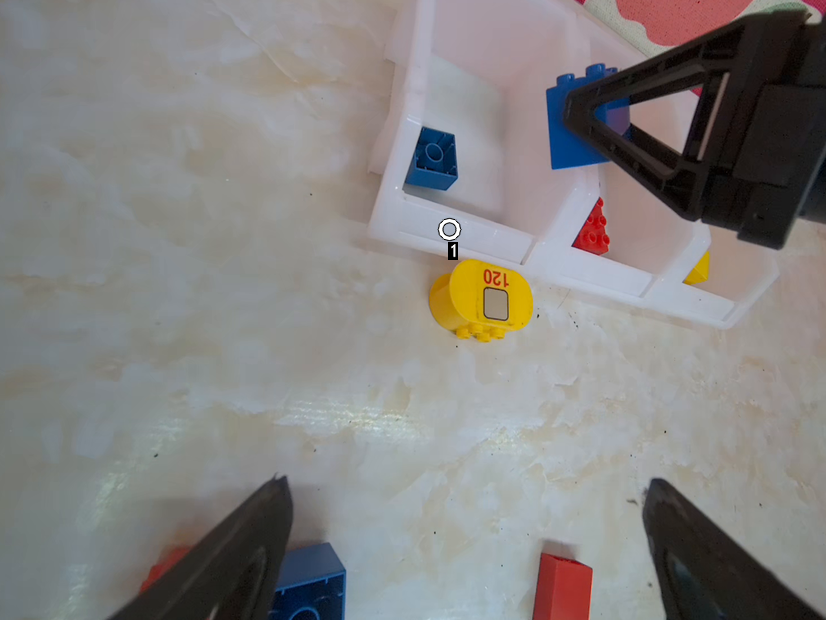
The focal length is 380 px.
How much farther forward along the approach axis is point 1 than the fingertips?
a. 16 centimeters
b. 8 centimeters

a

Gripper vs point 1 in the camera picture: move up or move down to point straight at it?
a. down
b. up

b

